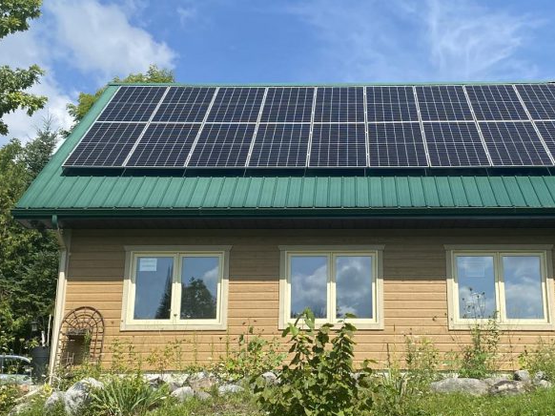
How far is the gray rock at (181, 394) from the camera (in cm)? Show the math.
Edges: (171, 397), (193, 389)
Real size ≈ 34.8 cm
Size in the image = √((193 − 171)² + (397 − 389)²) = 23 px
Focal length ≈ 570 px
Distance from the camera = focal length × real size ÷ size in the image = 570 × 34.8 ÷ 23 = 862.4 cm
